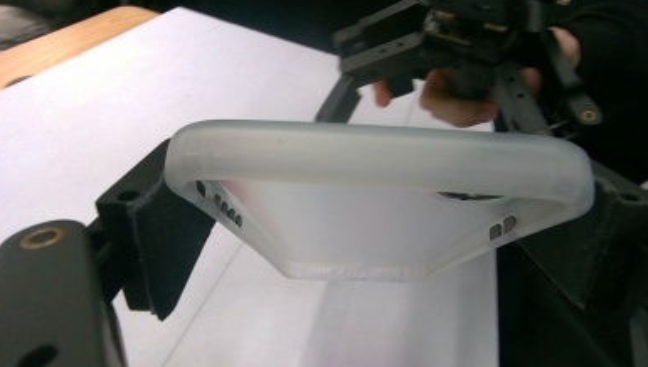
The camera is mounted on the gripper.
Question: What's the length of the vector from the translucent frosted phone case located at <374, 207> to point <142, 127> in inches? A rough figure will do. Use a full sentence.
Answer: A string stretched from the translucent frosted phone case located at <374, 207> to point <142, 127> would measure 13 inches.

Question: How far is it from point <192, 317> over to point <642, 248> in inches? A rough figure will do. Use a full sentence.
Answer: Point <192, 317> and point <642, 248> sit about 9 inches from each other.

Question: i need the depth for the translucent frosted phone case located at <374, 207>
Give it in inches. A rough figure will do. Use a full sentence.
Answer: From the viewpoint of this photo, the translucent frosted phone case located at <374, 207> is 4 inches away.

